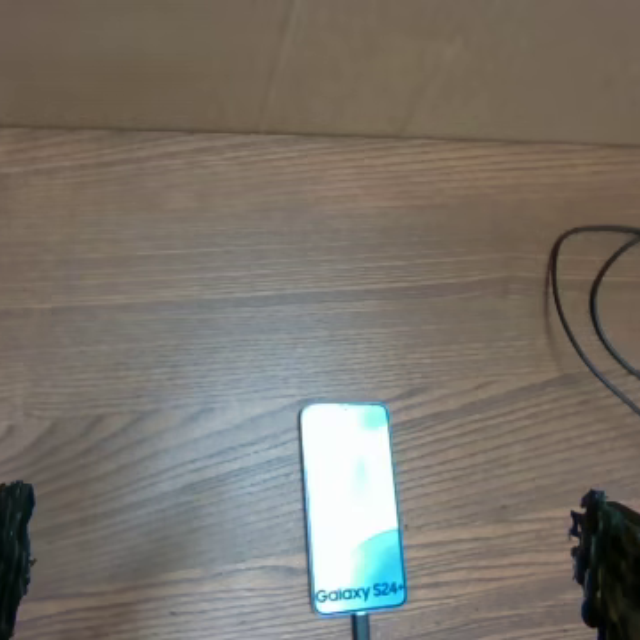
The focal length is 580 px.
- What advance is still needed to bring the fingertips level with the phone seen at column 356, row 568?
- About 24.4 cm.
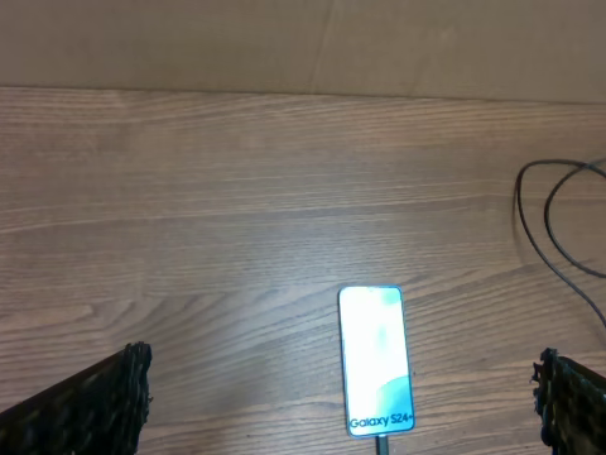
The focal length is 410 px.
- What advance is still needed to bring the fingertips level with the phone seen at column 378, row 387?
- About 25.6 cm.
